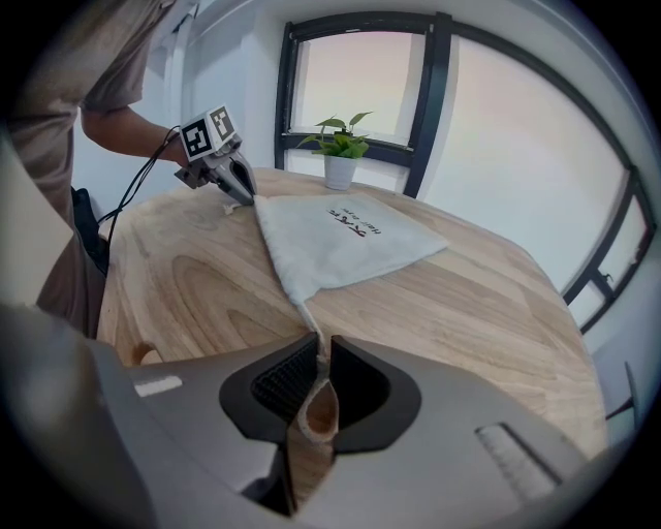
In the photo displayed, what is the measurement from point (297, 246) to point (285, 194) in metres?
0.248

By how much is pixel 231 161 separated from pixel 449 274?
16.11 inches

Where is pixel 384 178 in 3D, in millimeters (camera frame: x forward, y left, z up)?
(800, -322, 482)

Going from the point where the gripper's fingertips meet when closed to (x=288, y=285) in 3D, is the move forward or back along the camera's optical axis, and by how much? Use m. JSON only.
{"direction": "forward", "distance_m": 0.036}

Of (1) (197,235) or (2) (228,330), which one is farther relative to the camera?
(1) (197,235)

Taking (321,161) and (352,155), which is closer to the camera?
(352,155)

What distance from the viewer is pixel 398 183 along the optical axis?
0.779 m

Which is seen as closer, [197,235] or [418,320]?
[418,320]

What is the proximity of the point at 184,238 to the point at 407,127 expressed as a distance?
102.1 centimetres

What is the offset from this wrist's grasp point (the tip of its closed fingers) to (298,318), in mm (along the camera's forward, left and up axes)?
(23, 18, 5)

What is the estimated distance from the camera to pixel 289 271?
0.157 metres

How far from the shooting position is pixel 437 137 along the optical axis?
0.569 m

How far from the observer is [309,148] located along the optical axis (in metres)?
0.878

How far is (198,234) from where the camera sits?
20.2 centimetres

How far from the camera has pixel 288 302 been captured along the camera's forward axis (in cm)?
13.4

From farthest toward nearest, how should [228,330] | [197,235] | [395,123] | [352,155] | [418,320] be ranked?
[395,123] > [352,155] > [197,235] > [418,320] > [228,330]

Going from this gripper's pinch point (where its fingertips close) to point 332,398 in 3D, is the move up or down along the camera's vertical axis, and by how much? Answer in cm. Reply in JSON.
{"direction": "down", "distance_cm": 4.8}

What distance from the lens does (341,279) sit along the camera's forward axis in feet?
0.504

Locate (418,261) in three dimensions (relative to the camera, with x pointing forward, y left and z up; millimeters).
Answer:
(202, -128, 1)

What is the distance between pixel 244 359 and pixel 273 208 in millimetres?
253

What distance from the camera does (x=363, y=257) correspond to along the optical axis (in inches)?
7.36

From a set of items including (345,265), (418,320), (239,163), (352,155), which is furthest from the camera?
(352,155)

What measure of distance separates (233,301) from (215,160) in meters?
0.243

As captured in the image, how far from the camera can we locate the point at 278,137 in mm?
868

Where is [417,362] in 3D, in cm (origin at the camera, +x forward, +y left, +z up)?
(6.6, -4.6, -5.0)

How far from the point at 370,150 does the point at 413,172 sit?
267mm

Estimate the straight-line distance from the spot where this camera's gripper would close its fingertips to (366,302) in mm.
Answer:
56
